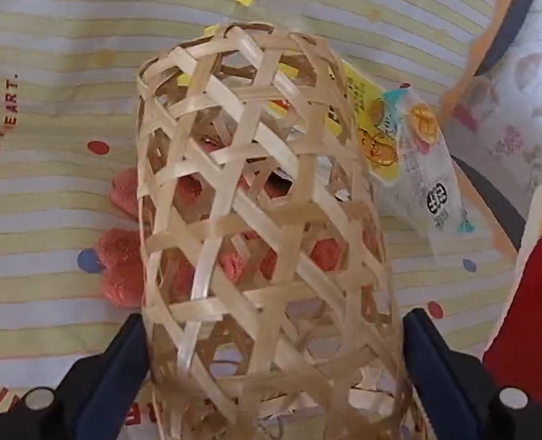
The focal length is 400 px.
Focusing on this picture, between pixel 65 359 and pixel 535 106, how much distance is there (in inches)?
28.51

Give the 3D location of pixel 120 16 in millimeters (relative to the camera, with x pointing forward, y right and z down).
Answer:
(222, -98, -132)

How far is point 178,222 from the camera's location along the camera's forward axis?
3.77 inches

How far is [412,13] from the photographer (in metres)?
0.316

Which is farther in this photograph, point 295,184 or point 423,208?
point 423,208

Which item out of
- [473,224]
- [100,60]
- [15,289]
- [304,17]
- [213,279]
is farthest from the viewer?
[473,224]

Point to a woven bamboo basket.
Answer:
[264, 275]

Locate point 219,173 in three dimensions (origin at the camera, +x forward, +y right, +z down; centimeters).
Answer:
(9.5, -1.3, -1.1)

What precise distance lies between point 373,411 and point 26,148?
0.238 metres

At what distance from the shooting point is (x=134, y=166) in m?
0.244

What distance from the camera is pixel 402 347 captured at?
103 mm

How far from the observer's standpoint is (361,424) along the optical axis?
3.44 inches

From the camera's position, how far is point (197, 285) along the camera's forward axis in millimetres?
92

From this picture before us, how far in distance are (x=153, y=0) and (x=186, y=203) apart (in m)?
0.193

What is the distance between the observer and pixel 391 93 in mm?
290

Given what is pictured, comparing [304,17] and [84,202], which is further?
[304,17]

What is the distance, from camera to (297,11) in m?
0.270

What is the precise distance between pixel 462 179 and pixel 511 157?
309 mm
